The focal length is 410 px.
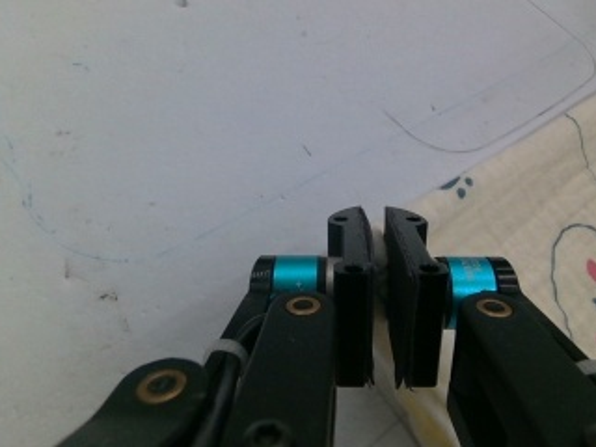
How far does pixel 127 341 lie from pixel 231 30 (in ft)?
0.466

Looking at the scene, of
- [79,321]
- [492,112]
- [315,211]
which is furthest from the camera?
[492,112]

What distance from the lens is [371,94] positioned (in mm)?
178

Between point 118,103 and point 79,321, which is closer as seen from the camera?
point 79,321

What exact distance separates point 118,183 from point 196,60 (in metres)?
0.068

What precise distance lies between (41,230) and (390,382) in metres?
0.114

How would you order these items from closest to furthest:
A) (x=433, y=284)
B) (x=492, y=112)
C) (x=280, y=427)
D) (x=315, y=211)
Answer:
(x=280, y=427) → (x=433, y=284) → (x=315, y=211) → (x=492, y=112)

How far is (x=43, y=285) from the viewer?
12.4 centimetres

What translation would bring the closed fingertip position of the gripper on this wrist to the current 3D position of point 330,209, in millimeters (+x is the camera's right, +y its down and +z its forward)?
(-8, -13, 34)

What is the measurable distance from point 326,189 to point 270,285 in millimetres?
73

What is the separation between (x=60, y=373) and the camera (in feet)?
0.371

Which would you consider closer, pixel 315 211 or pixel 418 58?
pixel 315 211

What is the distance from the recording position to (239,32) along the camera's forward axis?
0.189 meters

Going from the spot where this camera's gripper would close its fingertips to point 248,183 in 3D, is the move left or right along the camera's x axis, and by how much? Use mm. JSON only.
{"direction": "left", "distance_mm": 37}

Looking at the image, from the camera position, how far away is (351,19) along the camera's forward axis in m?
0.204

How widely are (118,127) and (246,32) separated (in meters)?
0.076

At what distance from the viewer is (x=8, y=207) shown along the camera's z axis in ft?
0.445

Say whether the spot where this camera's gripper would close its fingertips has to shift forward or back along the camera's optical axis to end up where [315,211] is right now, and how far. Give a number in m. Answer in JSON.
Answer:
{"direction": "forward", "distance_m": 0.033}

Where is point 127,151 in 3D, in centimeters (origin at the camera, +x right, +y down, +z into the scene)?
(-6.1, -2.6, 15.0)

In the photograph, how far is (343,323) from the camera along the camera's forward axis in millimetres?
79

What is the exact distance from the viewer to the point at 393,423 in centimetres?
10.6

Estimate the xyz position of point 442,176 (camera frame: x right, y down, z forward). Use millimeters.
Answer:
(59, -19, 159)

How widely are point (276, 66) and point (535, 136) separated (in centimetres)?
11.7

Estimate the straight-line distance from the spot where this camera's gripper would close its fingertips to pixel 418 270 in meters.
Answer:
0.037

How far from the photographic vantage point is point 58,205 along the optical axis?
13.7cm

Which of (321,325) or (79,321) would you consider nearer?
(321,325)

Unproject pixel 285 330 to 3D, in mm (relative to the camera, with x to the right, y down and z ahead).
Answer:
(-2, 17, 65)
